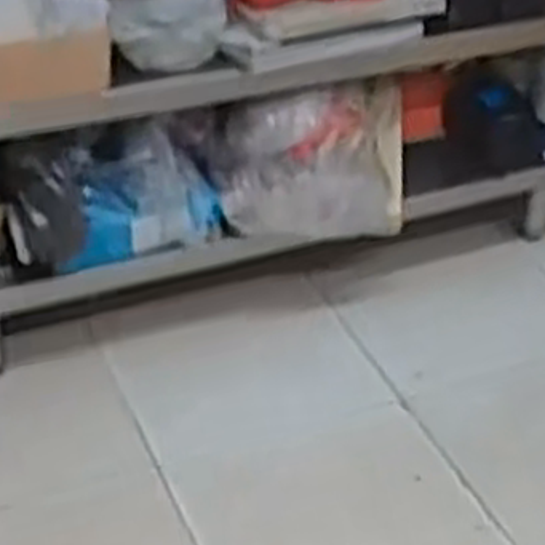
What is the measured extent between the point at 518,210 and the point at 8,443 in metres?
0.995

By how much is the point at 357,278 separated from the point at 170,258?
1.196 ft

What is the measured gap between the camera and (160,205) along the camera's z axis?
179.0 cm

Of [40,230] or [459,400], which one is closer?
[40,230]

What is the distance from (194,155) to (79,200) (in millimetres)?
226

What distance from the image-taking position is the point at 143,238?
1813 mm

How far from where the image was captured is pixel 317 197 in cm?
185.0

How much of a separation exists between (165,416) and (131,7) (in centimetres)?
63.7

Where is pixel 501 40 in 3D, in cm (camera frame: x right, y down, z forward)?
(39.7, -40.0, 210.8)

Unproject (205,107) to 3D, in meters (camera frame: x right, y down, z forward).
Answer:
(-0.105, -0.257, 1.908)

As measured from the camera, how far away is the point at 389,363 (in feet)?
6.467

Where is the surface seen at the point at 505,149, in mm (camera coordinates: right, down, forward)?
(417, -219, 2159)

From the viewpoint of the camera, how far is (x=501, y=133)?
2155mm

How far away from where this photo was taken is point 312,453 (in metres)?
1.819

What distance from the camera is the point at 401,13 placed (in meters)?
1.813

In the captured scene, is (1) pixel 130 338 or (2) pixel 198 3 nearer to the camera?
(2) pixel 198 3

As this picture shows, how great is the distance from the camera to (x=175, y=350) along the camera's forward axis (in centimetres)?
191.6

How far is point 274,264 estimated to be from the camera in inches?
79.76

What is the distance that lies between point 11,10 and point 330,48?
466 millimetres

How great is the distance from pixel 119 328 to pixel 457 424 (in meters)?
0.571
